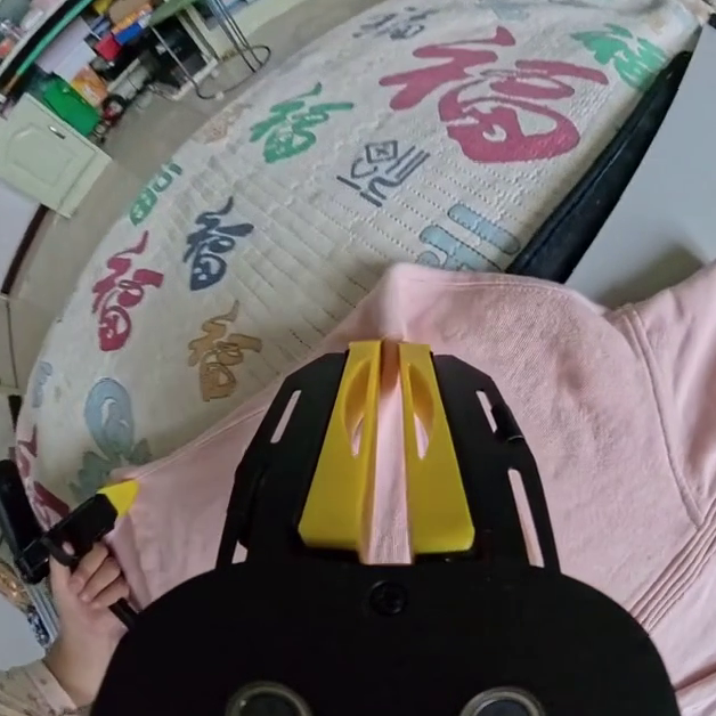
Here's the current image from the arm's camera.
Which is further into the scene, the surface at (211,138) or the surface at (177,436)? -> the surface at (211,138)
Distance of the surface at (617,307) from the lens? Give it in mm. -> approximately 176 mm
between the surface at (239,249) and the surface at (518,279) which is further from camera -> the surface at (239,249)
Find the real distance, not the image one, between the surface at (177,436) and the surface at (617,307). Give it in mm. -> approximately 376 mm
What is the distance between the camera and the surface at (429,300)? Give it in mm. -> approximately 207 mm
